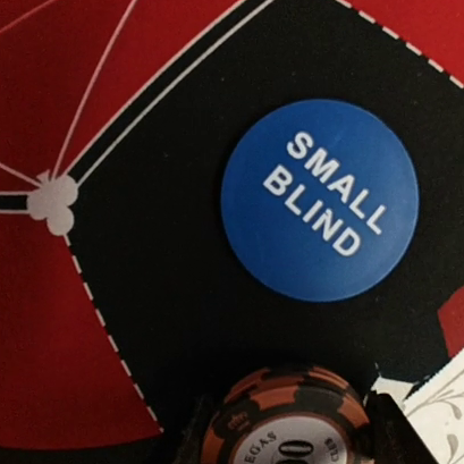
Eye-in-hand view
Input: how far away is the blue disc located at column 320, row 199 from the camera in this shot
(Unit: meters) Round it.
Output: About 0.09 m.
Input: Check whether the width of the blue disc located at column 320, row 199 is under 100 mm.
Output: Yes.
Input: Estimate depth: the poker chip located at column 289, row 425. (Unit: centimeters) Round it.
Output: About 7 cm.
